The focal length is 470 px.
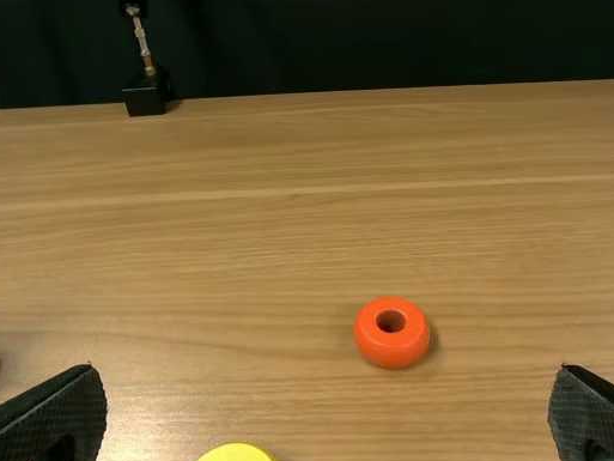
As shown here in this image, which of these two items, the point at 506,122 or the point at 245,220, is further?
the point at 506,122

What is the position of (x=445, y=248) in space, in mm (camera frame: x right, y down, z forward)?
(103, 13, 342)

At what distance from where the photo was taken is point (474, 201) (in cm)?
38.5

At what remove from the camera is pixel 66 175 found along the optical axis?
0.473m

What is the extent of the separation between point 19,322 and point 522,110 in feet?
1.709

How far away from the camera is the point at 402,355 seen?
9.96 inches

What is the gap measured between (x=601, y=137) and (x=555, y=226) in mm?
179

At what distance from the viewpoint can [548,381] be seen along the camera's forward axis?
249 millimetres

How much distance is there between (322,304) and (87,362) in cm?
14.8

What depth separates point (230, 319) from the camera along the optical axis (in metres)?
0.304

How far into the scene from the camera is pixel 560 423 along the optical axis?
0.293 ft

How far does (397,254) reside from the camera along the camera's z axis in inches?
13.42

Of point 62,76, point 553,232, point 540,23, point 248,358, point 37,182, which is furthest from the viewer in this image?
point 62,76

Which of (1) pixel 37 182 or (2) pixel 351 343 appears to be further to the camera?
(1) pixel 37 182

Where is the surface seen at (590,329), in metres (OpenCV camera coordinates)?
(0.172, 0.060, 0.274)

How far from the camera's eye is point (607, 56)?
635 mm

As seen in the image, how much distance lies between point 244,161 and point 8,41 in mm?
499

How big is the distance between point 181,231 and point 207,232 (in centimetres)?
2.3

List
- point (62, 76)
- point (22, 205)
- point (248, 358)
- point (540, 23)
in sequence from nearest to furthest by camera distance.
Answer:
1. point (248, 358)
2. point (22, 205)
3. point (540, 23)
4. point (62, 76)

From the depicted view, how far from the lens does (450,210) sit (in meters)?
0.378

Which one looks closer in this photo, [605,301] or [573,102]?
[605,301]

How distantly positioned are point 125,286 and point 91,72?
0.516 m

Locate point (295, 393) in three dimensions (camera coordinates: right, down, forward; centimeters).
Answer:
(-0.6, 8.9, 25.7)
